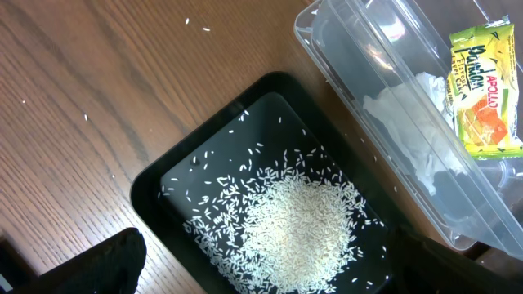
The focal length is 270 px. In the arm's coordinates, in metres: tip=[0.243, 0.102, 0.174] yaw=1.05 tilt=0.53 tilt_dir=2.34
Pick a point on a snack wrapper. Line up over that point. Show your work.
Snack wrapper: at (482, 97)
Where the gripper would land: (234, 188)
Error right in the image ≈ 0.239 m
Error up in the image ≈ 0.093 m
Image right, in the arm's axes = (cos(yaw), sin(yaw)) = (cos(1.05), sin(1.05)) = (0.498, 0.867)
Image up, in the arm's axes = (-sin(yaw), cos(yaw)) = (-0.867, 0.498)
Move = error right * image right + error up * image up = 0.239 * (0.498, 0.867) + 0.093 * (-0.867, 0.498) = (0.038, 0.254) m
Target = tip + move = (0.243, 0.102) + (0.038, 0.254) = (0.281, 0.356) m
Distance to move = sqrt(0.038^2 + 0.254^2) = 0.257 m
Lined up before the move (within 0.02 m)? 0.257 >= 0.02, so no
